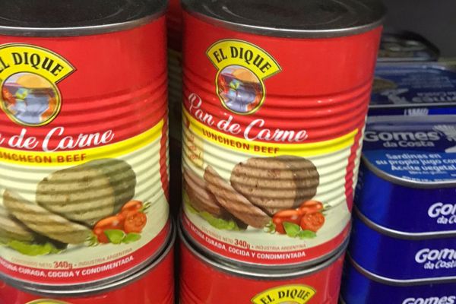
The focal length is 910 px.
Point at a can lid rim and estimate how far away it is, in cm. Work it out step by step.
Location: (258, 270)
Opposite edges: (185, 245), (330, 264)
Apparent size = √((330 - 185)² + (264 - 245)²) = 146 px
True size ≈ 6.5 cm
Distance = focal length × true size / apparent size = 910 × 6.5 / 146 = 40.5 cm
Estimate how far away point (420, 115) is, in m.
0.469
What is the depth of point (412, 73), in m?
0.517
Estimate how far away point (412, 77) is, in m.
0.511
